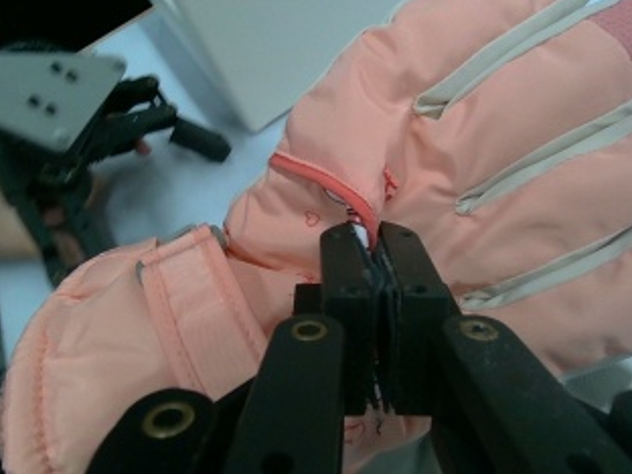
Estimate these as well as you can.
Nearer to camera: the spot at pixel <90, 67>, or the spot at pixel <426, 43>?
The spot at pixel <426, 43>.
Estimate how far from the lens the puffy pink glove at <507, 165> is.
Roughly 106 mm.
Give me the depth of the spot at pixel <507, 270>.
Roughly 103 mm.
Quick one: how much further out is the spot at pixel <452, 169> than the spot at pixel <389, 302>?
Roughly 28 mm.
What is the depth value of the spot at pixel <347, 171>?
Roughly 108 mm.
distance camera the spot at pixel <630, 73>
Roughly 93 mm.
